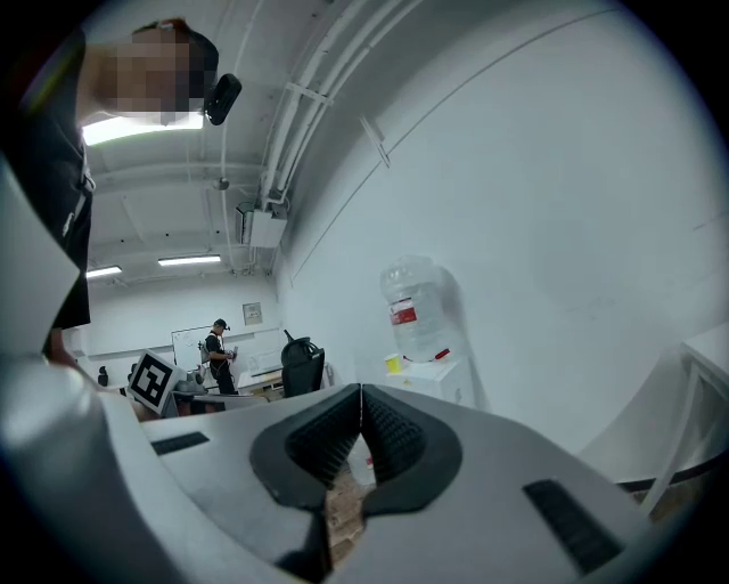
(1) Depth to the dispenser located at <439, 378>, please. Use cm.
Solution: 56.9
(2) Quick sanity check: the surface at <428, 283> more than 54 cm out from the camera?
Solution: yes
(3) farther from camera: the surface at <358, 197> or the surface at <238, 248>?
Solution: surface at <238, 248>
(4) Is the surface at <500, 276> nearer the camera than the surface at <243, 321>, or is it the reverse?
Solution: surface at <500, 276>
